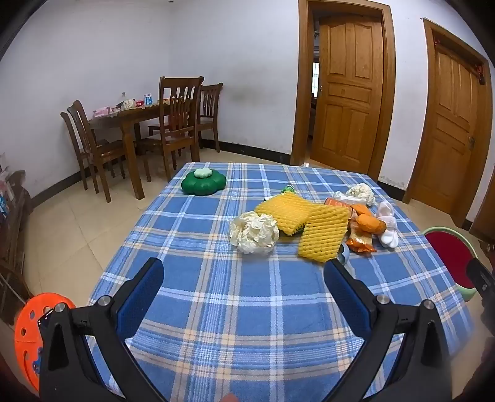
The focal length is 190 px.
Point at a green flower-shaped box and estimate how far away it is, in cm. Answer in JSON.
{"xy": [203, 182], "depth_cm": 37.3}
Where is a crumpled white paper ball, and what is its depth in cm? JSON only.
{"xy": [254, 232], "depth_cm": 23.1}
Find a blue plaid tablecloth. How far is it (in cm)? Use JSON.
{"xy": [235, 309], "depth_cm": 17.9}
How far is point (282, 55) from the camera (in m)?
1.491
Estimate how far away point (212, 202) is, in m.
0.356
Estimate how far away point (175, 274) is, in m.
0.215
